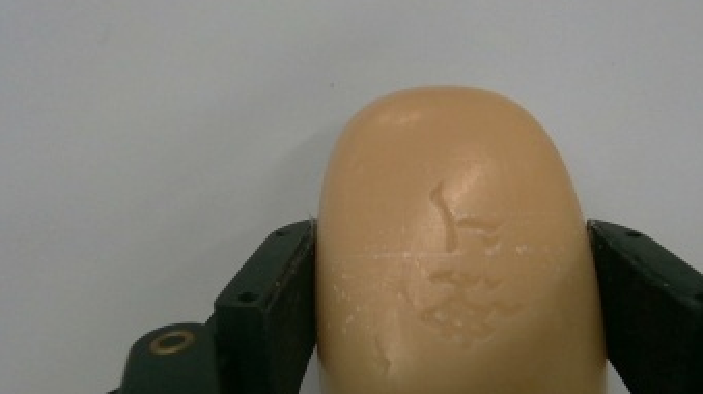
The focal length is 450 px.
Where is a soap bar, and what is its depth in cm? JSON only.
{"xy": [461, 324], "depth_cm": 7.8}
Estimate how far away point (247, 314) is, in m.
0.067
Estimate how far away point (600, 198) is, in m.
0.132
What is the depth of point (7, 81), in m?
0.142
